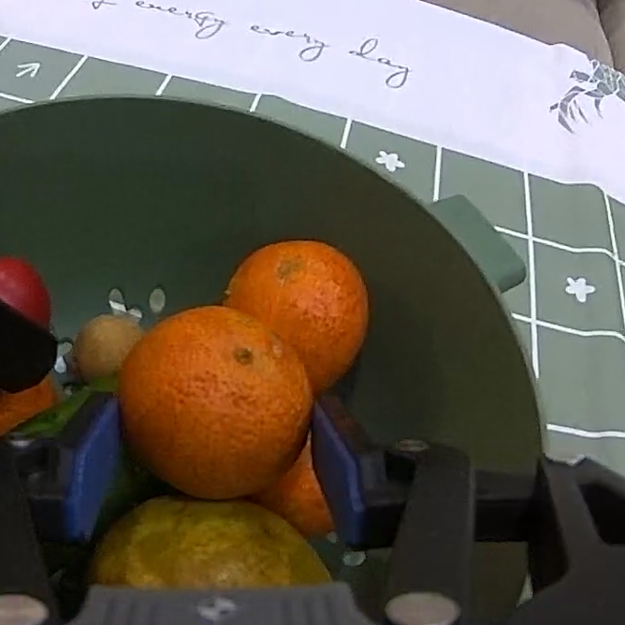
1. I want to know how far the orange at <216, 398> is from the camera.
[A] 1 centimeter
[B] 14 centimeters
[C] 6 centimeters
[D] 3 centimeters
B
2. width of the orange at <216, 398>?
[A] 4 centimeters
[B] 8 centimeters
A
3. what is distance between the orange at <216, 398> and the green bowl at <138, 203>
[A] 6 centimeters
[B] 10 centimeters
B
